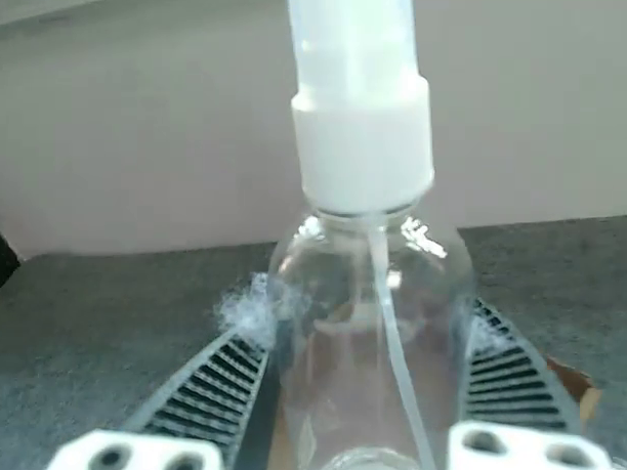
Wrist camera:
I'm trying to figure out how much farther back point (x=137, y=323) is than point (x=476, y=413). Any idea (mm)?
about 326 millimetres

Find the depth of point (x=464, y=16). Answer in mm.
about 307 millimetres

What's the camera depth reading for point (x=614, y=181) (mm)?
about 361 millimetres

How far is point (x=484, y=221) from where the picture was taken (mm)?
about 403 millimetres

